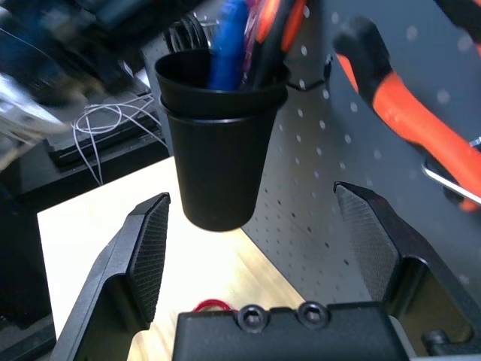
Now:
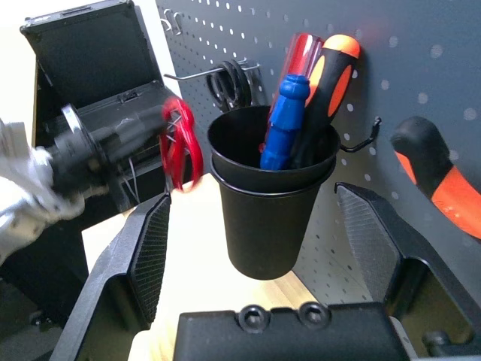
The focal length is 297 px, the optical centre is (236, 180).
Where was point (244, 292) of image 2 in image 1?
[207, 266]
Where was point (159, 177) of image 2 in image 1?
[124, 162]
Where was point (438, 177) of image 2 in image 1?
[378, 79]
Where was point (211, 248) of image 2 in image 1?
[174, 225]
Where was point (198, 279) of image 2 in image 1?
hidden
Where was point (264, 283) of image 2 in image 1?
[228, 257]
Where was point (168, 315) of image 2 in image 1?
hidden
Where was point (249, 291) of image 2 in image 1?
[212, 265]
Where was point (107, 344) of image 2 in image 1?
on the gripper
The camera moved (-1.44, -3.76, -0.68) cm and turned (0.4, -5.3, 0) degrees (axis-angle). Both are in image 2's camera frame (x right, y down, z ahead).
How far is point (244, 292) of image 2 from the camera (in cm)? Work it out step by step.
Match in image 1: (207, 266)
Lens distortion: small
With the camera's turn undone = (207, 266) rotated by (-0.4, 5.3, 0) degrees = (235, 268)
Parallax in y = 268 − 292 = -24 px
Pixels from centre = 268 − 180 = 88 px
Depth = (focal length × move down − pixels from centre × move ahead) ÷ parallax = (297 × (-3.76) − 88 × (-0.68)) ÷ (-24) = (-1116.72 − (-59.84)) ÷ (-24) = -1056.88 ÷ (-24) = 44.0 cm
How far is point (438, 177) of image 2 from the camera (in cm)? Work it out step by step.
Match in image 1: (378, 79)
Lens distortion: small
With the camera's turn undone = (378, 79) rotated by (-0.4, 5.3, 0) degrees = (413, 76)
Parallax in y = 76 − 177 = -101 px
Pixels from centre = 76 − 180 = -104 px
Depth = (focal length × move down − pixels from centre × move ahead) ÷ parallax = (297 × (-3.76) − (-104) × (-0.68)) ÷ (-101) = (-1116.72 − 70.72) ÷ (-101) = -1187.44 ÷ (-101) = 11.8 cm
